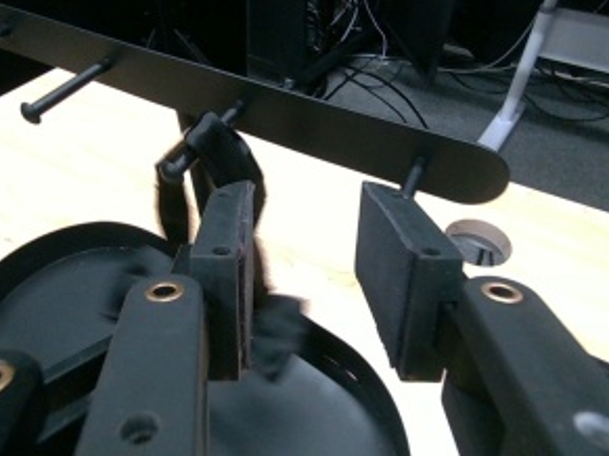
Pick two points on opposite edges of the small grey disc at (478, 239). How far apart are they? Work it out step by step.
Real span ≈ 4.4 cm
Edge pixels: (466, 221), (497, 265)
Span in the image = sqrt((497 - 466)^2 + (265 - 221)^2) = 54 px
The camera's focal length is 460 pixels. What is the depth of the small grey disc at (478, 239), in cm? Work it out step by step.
Depth = focal length * real span / span in the image = 460 * 4.4 / 54 = 37.5 cm
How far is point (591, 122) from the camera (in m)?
1.544
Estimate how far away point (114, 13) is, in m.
1.260
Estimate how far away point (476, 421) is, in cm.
6.4
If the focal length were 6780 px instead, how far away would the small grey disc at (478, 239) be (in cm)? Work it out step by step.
Depth = focal length * real span / span in the image = 6780 * 4.4 / 54 = 552.4 cm
